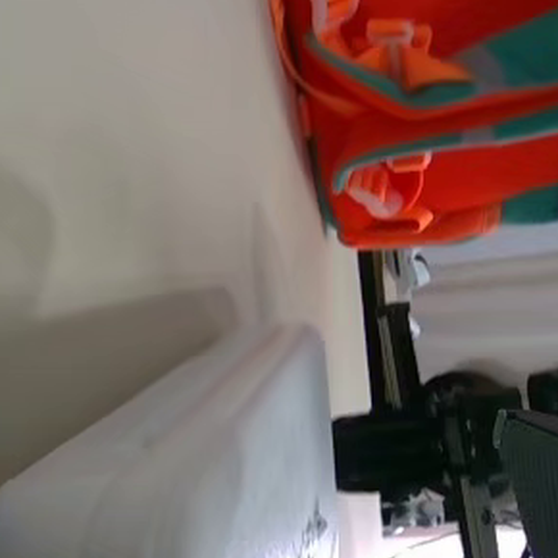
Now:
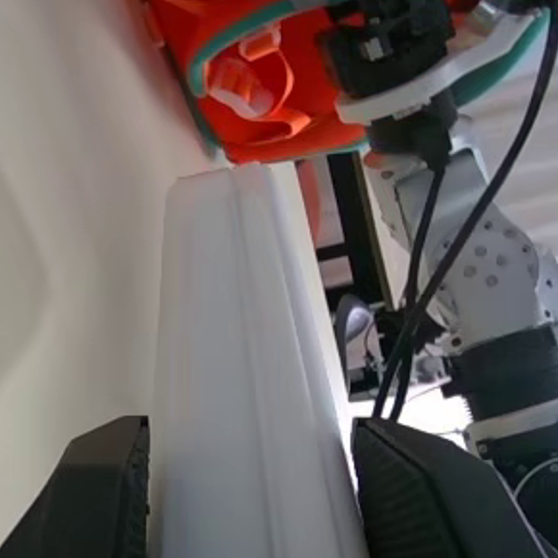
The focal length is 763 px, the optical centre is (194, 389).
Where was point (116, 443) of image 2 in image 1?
on the gripper
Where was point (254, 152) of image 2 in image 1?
[359, 243]
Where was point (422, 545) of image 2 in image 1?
on the gripper
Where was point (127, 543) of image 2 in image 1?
on the gripper
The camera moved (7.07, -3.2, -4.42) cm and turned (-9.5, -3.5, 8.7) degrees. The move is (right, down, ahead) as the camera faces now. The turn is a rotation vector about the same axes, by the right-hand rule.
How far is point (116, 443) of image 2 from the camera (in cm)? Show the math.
Same point in image 1: it moves with the camera, so can't triangulate
Estimated depth ≈ 8.6 cm
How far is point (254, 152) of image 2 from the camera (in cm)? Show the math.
Same point in image 1: (359, 243)
Lens distortion: small
Without the rotation = (359, 243) rotated by (9.5, 3.5, -8.7) degrees = (382, 74)
Disparity in x = 382 - 254 = 128 px
Pixels from centre = 382 - 194 = 188 px
Depth = (focal length * move right - pixels from centre * move ahead) / disparity = (763 * 7.07 - 188 * (-4.42)) / 128 = (5394.41 - (-830.96)) / 128 = 6225.37 / 128 = 48.6 cm
